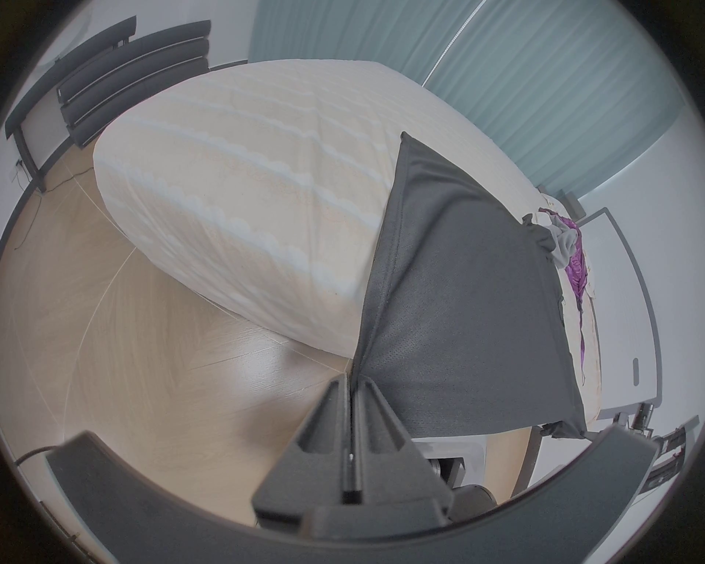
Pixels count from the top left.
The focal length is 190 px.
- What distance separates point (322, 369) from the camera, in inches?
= 20.0
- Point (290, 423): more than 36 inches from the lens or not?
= no
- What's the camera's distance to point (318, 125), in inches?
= 8.8
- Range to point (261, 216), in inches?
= 6.0
